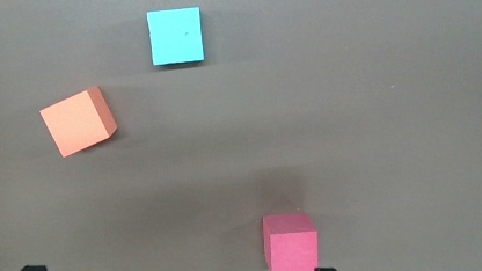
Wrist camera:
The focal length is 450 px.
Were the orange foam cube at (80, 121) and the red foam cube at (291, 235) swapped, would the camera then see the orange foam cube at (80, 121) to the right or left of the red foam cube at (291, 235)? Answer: right
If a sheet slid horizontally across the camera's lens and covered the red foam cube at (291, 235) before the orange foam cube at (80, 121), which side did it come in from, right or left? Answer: right
